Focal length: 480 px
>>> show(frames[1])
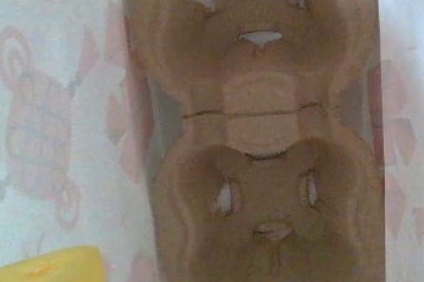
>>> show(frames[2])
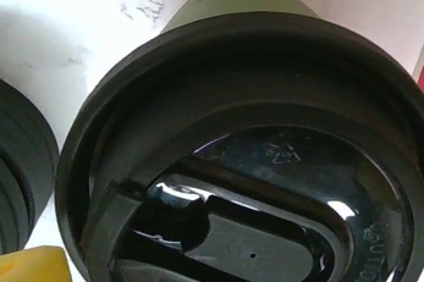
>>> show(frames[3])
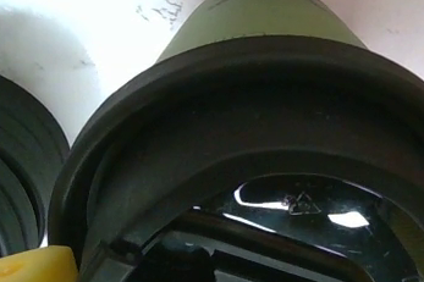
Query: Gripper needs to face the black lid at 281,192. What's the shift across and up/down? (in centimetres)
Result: 0.2 cm to the right, 2.5 cm up
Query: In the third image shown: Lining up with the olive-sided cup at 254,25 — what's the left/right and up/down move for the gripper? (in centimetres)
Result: 0.4 cm to the left, 3.9 cm up
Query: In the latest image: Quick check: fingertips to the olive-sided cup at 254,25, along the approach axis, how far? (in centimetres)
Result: 3.4 cm
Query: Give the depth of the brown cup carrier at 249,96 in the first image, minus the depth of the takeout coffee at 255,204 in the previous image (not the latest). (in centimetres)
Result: 12.0 cm
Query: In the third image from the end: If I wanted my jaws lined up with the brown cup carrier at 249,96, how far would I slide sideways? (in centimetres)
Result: 0.9 cm to the left
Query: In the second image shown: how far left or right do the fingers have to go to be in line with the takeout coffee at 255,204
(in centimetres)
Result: 0.3 cm to the left
